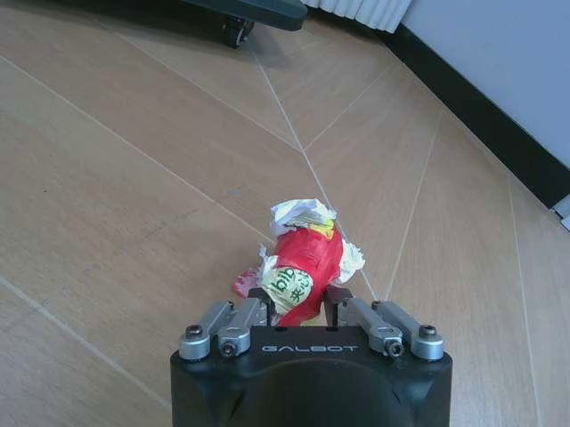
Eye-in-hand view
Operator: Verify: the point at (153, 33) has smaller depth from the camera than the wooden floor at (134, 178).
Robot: no
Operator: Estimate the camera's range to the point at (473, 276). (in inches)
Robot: About 13.8 inches.
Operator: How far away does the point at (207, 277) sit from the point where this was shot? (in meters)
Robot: Approximately 0.237 meters.
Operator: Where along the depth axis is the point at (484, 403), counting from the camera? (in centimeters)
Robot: About 25.1 centimeters.
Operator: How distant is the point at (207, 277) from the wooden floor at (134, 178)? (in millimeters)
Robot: ~103 millimeters
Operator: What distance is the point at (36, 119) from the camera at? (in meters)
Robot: It's 0.276 meters away.
